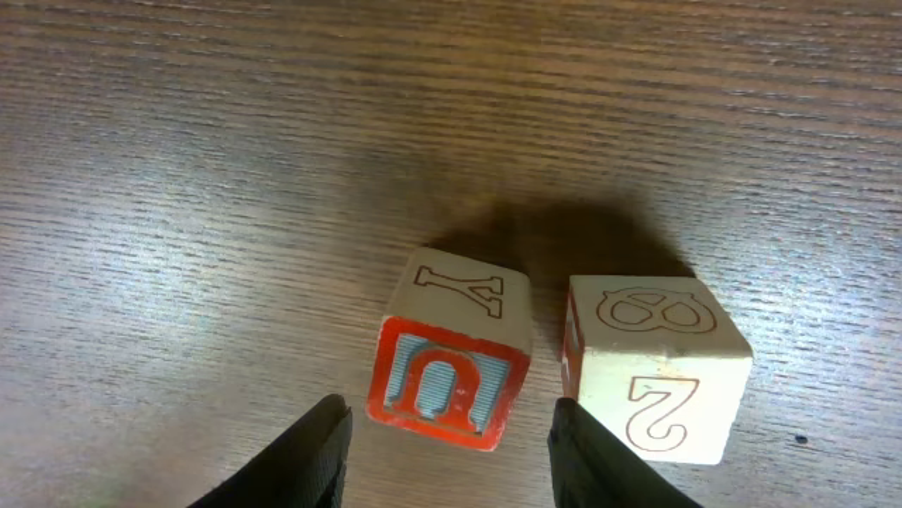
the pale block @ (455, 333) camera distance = 9 centimetres
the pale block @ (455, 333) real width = 3 centimetres
